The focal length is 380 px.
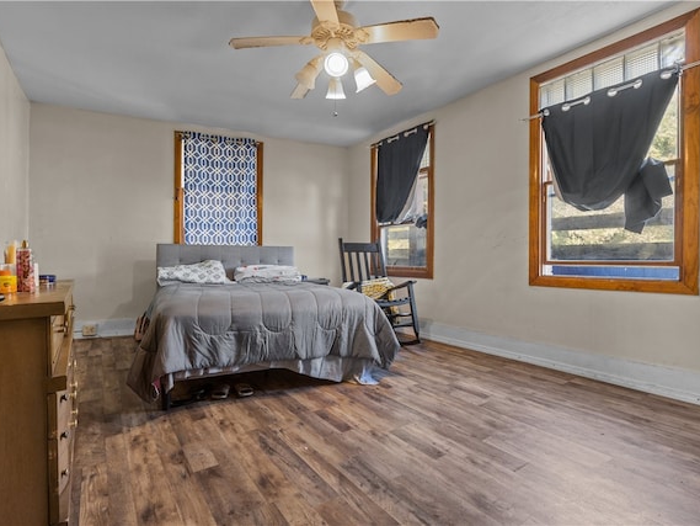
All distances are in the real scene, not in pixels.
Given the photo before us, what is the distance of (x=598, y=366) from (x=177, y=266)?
12.6 ft

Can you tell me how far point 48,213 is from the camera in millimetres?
3861

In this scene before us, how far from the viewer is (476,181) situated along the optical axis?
362 centimetres

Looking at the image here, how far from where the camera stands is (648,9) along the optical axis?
2392 millimetres

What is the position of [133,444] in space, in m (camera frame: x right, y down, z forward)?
(-1.01, 0.84, 1.76)

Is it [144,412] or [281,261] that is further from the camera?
[281,261]

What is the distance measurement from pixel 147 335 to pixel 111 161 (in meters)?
2.84

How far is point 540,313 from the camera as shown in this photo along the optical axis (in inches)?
122

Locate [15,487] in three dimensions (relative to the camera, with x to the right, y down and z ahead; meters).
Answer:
(-0.94, 0.63, 1.06)

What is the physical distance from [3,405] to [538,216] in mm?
3334

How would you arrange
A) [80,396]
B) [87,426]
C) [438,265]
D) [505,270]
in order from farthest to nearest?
[438,265] > [505,270] > [80,396] > [87,426]

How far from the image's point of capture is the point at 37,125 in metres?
3.79

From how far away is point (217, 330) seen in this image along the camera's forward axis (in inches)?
88.7

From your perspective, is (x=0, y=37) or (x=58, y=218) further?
(x=58, y=218)

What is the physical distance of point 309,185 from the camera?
5251 mm

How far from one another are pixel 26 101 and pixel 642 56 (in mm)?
5231

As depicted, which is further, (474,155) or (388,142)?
(388,142)

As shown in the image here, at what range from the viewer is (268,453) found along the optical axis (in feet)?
5.51

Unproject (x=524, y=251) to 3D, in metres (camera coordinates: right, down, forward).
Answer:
(1.48, -0.09, 3.21)

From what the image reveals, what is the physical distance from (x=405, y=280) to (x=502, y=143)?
1.84 metres

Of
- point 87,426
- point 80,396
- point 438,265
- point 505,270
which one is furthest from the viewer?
point 438,265

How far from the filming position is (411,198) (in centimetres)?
436

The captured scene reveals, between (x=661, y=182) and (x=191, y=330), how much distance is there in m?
3.03
